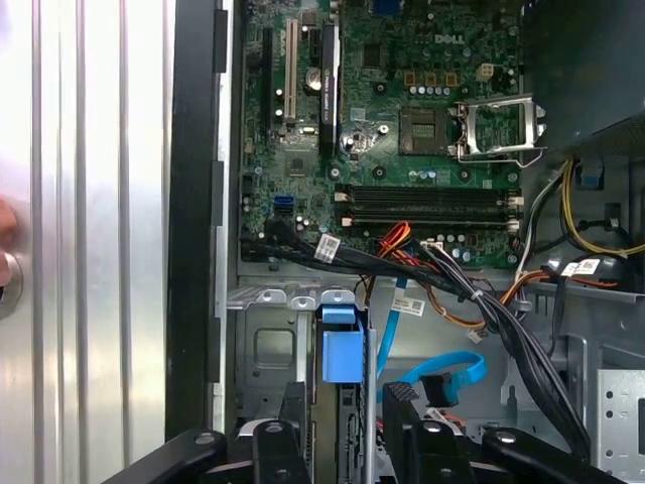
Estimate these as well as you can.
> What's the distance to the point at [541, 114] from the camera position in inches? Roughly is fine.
13
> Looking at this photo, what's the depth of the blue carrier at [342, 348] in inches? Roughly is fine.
8
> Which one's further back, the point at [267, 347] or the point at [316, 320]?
point at [267, 347]
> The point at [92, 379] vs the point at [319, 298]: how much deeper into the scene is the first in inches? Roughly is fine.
6
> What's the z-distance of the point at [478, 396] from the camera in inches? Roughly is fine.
14
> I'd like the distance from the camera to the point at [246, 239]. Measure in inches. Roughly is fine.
13
